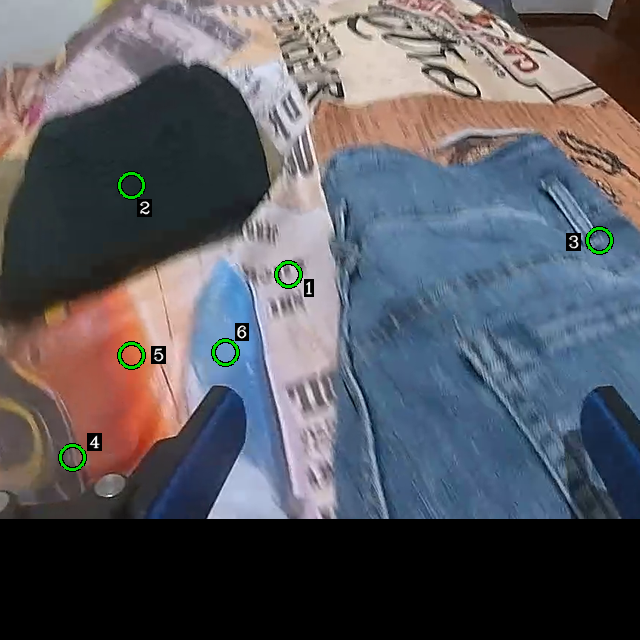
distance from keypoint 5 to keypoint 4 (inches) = 3
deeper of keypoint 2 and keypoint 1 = keypoint 2
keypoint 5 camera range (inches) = 11
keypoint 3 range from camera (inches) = 8
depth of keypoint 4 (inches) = 9
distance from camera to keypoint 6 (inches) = 10
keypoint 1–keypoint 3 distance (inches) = 7
